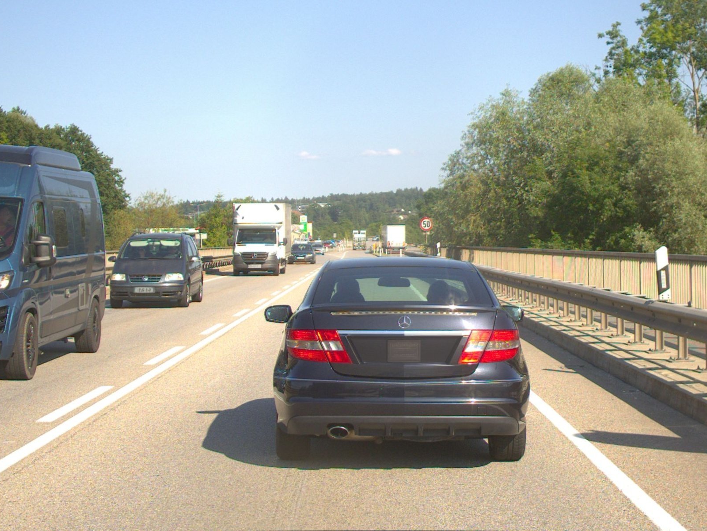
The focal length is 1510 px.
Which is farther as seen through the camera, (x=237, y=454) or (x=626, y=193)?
(x=626, y=193)

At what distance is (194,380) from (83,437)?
4.72 m

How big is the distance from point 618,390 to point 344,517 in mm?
7462

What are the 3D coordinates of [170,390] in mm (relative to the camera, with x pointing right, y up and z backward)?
(-1834, -1246, -15247)

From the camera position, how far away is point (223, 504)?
875 cm

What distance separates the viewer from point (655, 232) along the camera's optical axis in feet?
182

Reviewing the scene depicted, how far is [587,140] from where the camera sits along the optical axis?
195 ft

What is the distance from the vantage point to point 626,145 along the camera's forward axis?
57.9 meters

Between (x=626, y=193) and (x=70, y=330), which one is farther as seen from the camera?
(x=626, y=193)

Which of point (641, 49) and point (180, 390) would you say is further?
point (641, 49)

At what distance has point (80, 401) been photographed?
14315 mm

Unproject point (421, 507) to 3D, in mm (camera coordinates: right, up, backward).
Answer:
(391, -1372, -8638)

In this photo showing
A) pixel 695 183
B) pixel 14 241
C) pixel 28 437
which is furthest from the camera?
pixel 695 183

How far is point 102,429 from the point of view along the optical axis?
480 inches

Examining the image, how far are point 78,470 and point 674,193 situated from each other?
49.7 metres

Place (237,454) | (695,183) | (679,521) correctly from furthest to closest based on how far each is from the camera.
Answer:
(695,183) → (237,454) → (679,521)

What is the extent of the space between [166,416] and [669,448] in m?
4.40

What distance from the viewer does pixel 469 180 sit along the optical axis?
68.6 meters

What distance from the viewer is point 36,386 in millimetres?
15793

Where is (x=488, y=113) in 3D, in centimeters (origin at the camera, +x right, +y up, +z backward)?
(620, 688, -6917)

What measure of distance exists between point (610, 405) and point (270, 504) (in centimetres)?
581

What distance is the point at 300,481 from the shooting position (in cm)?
953

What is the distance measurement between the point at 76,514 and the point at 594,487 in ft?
10.3
